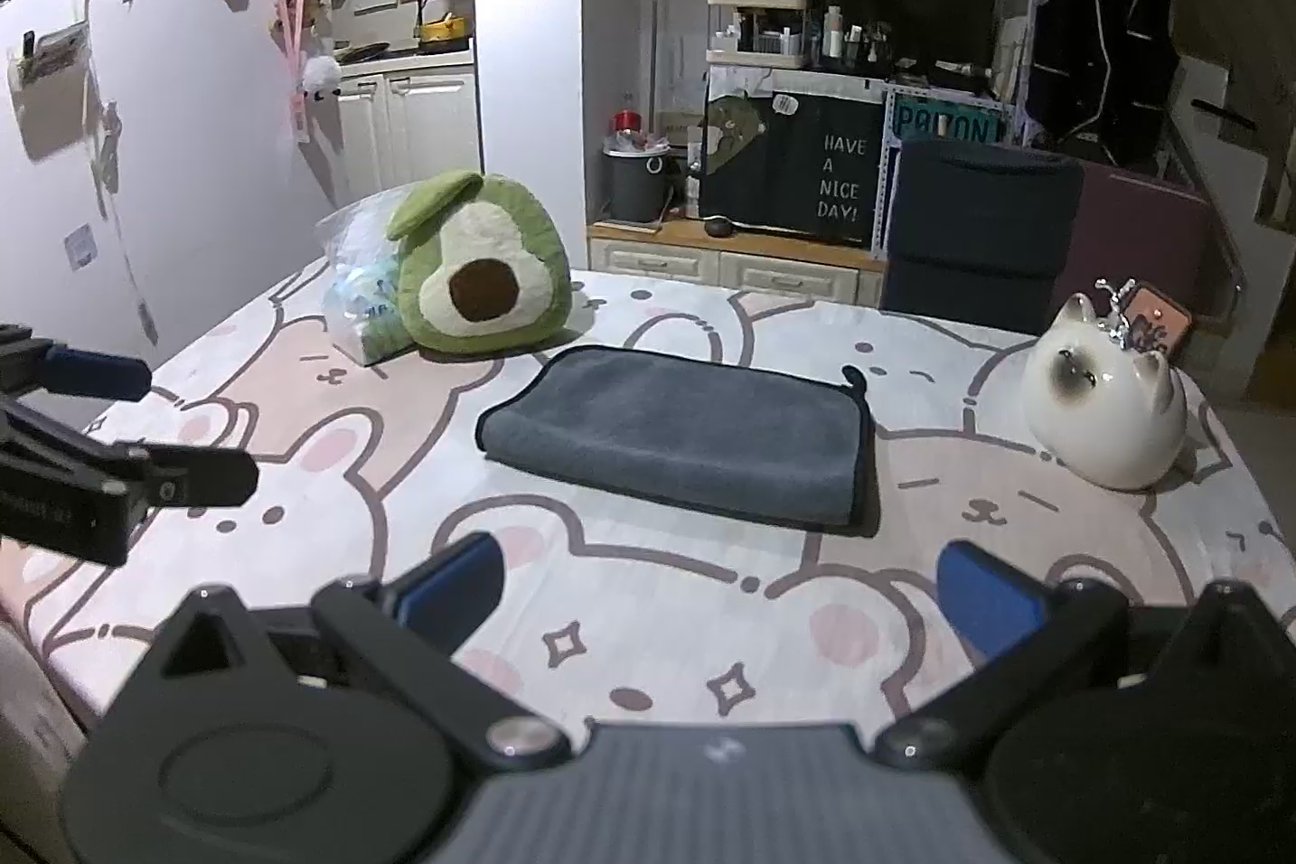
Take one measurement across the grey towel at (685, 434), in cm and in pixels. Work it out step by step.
Real span ~ 30.5 cm
Endpoints: (481, 417), (870, 450)
Span in the image = sqrt((870 - 481)**2 + (450 - 417)**2) = 390 px
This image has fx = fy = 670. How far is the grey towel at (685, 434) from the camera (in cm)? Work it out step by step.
Depth = focal length * real span / span in the image = 670 * 30.5 / 390 = 52.4 cm
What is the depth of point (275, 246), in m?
1.067
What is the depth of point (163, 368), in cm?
59.9
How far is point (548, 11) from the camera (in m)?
1.976
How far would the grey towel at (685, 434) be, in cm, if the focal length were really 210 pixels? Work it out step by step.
Depth = focal length * real span / span in the image = 210 * 30.5 / 390 = 16.4 cm
